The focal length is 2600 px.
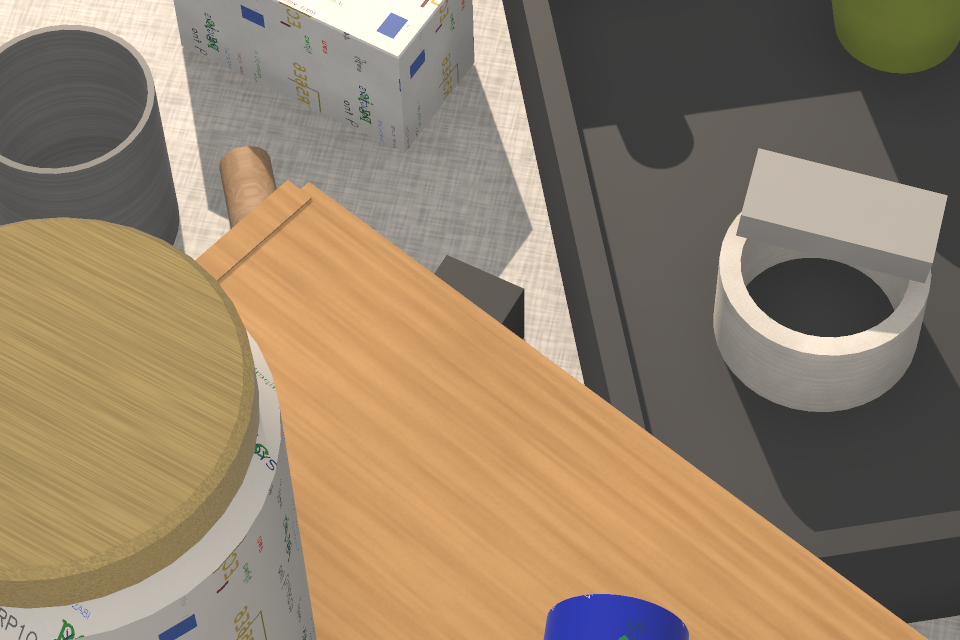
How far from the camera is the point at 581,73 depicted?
129.3 centimetres

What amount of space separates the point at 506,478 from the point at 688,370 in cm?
56.5

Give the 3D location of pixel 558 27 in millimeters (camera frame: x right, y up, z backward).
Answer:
(40, 148, -1309)

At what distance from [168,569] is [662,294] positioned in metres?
0.742

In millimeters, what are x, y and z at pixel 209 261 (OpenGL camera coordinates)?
(-70, 15, -675)

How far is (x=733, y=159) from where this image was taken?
1262mm

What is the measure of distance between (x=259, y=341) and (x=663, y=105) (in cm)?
64.6

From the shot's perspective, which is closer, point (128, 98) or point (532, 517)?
point (532, 517)

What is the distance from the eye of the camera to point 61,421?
1.622ft

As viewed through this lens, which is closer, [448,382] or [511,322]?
[448,382]

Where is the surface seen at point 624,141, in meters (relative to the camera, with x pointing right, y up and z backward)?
(0.071, 0.087, -1.269)

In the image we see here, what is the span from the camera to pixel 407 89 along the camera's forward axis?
1236mm

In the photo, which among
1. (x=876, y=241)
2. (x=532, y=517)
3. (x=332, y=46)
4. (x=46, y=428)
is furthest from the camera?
(x=332, y=46)

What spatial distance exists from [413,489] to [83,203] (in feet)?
1.845

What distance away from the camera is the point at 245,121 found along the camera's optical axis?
1284 mm

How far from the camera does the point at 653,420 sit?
3.877 feet

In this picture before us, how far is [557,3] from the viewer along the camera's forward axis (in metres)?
1.318

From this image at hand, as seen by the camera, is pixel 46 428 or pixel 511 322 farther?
pixel 511 322

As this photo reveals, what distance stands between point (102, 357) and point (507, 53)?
2.688 feet

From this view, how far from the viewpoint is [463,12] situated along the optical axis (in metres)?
1.257

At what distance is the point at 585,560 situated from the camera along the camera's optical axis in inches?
24.62

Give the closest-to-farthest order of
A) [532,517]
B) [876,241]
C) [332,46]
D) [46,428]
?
1. [46,428]
2. [532,517]
3. [876,241]
4. [332,46]

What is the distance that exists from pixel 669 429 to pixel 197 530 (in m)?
0.702
